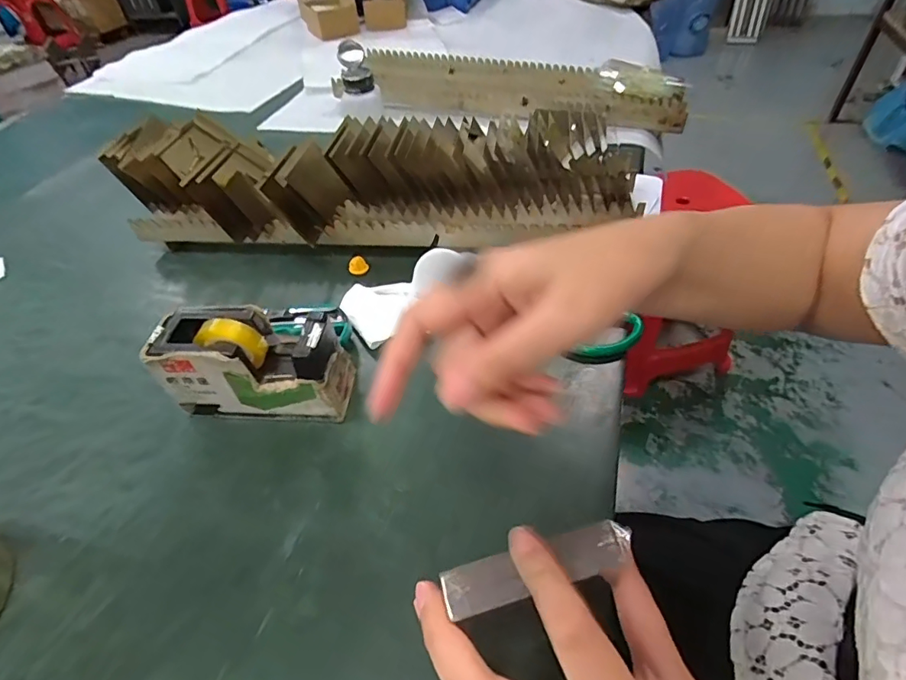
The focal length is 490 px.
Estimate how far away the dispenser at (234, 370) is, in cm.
39.4
